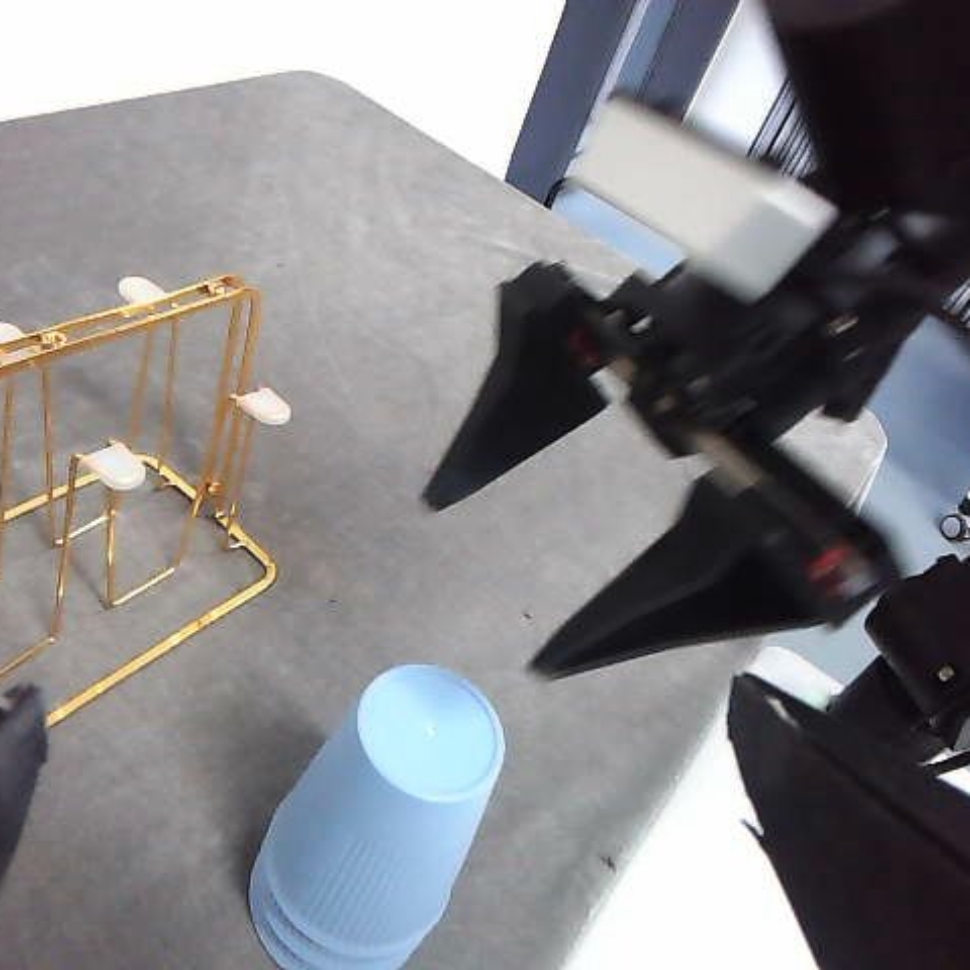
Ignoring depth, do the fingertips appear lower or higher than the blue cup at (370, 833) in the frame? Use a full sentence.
In the frame, the fingertips appear higher than the blue cup at (370, 833).
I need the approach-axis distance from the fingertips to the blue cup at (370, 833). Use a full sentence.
To be level with the blue cup at (370, 833), the gripper must still advance 6.5 in.
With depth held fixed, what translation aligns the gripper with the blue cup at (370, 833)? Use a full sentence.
Centering the claw on the blue cup at (370, 833) means moving it 0.3 in left and 6.5 in down.
